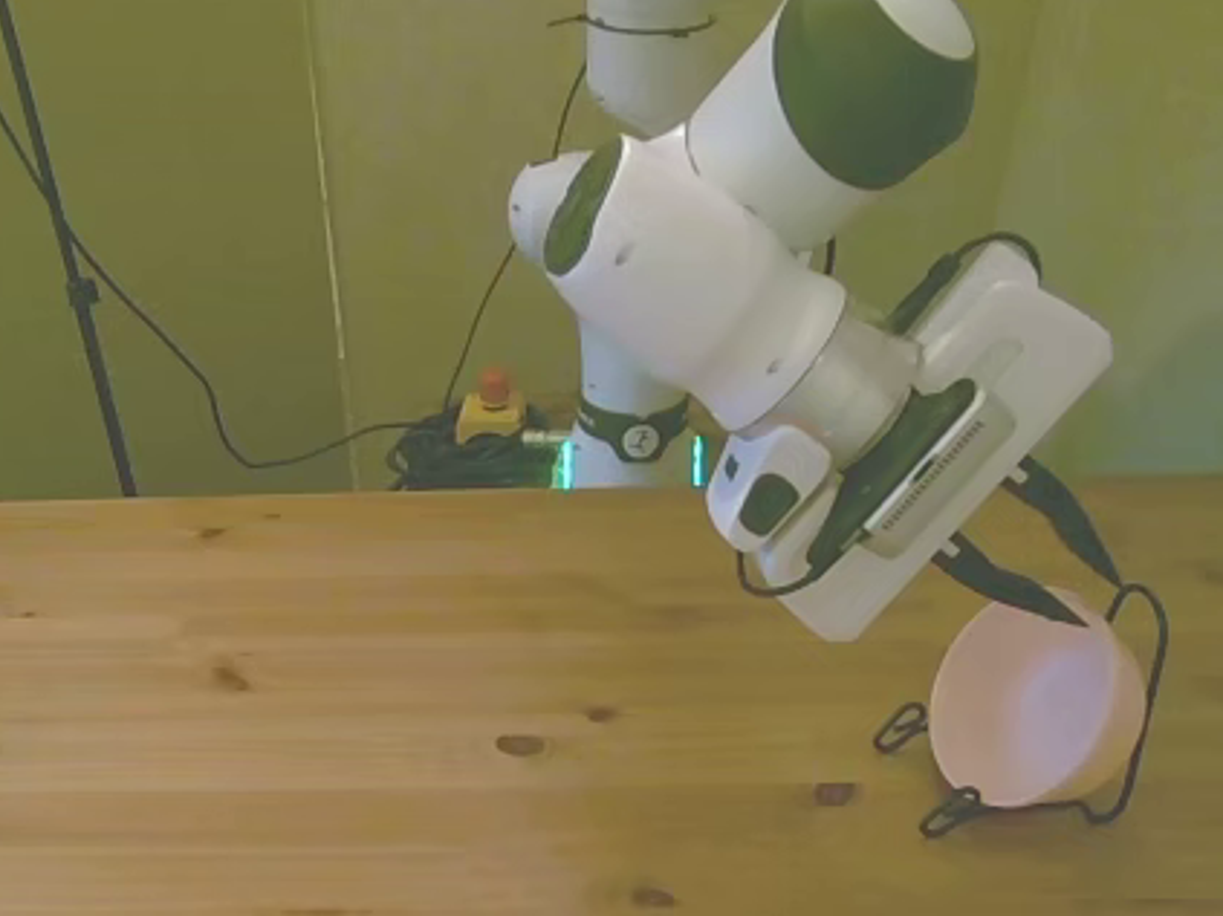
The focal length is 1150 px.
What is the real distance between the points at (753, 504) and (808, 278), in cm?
10.8
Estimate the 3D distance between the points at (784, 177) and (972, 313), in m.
0.11
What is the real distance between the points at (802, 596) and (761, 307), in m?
0.15
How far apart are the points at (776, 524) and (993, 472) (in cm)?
10.9
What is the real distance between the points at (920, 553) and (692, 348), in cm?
16.6
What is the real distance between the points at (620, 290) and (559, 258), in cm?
3.5
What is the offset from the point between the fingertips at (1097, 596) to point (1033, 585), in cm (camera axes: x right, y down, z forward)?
-4.0, -0.6, -1.3
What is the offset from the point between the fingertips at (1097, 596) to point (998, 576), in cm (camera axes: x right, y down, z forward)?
-5.8, -1.1, -1.4
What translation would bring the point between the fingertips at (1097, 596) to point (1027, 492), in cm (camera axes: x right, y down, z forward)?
-5.2, -5.3, -3.1
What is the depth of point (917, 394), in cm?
54.8
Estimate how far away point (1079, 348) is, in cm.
53.7
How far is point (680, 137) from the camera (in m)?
0.57
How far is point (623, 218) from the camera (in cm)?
50.6
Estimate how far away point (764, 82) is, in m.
0.52
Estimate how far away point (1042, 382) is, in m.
0.54
